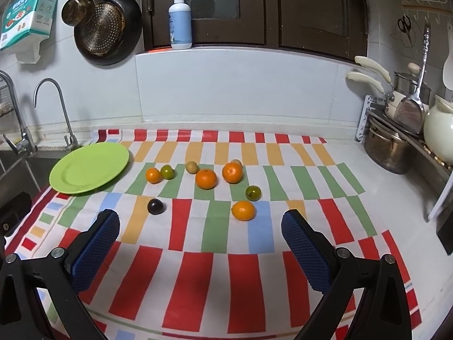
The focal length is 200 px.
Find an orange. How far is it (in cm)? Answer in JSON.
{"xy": [205, 177], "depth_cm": 36.3}
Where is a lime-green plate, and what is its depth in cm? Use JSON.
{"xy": [90, 166], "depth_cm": 44.0}
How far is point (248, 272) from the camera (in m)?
0.219
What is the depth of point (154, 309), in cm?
17.6
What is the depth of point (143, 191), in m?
0.369
